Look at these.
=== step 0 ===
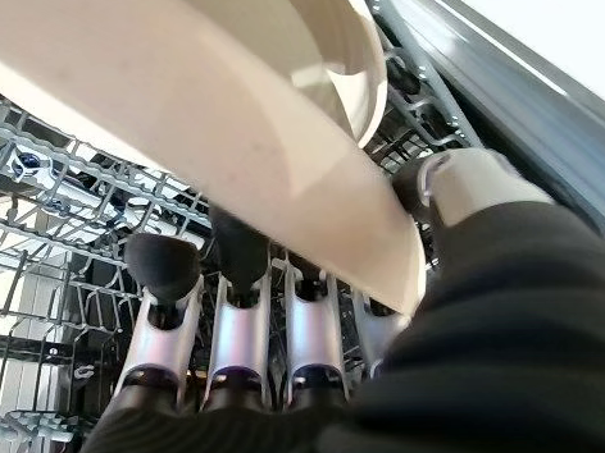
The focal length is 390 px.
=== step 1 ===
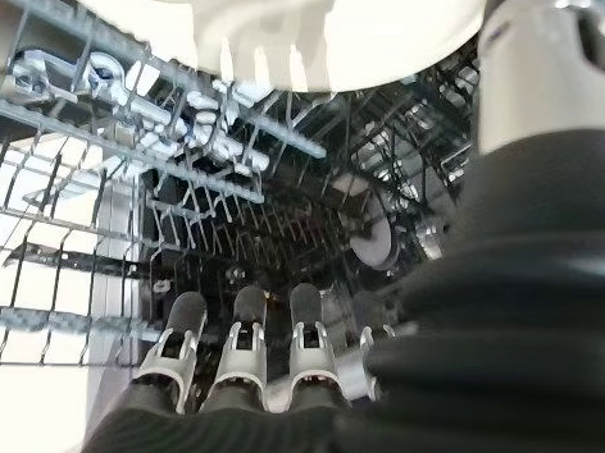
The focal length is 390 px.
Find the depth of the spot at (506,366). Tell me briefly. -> Maybe 5.0 cm.
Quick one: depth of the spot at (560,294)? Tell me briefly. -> Looks like 5.2 cm.
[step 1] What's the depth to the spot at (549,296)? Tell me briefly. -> The camera is 5.3 cm from the spot at (549,296).
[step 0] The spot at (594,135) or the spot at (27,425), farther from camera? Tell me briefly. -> The spot at (27,425), it's more distant.
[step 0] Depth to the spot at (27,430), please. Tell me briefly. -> About 33.0 cm.
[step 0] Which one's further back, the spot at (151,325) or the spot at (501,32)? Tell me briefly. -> My answer is the spot at (501,32).
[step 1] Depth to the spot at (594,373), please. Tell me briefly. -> The spot at (594,373) sits about 4.7 cm away.
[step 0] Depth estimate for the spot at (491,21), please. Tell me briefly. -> 24.1 cm from the camera.
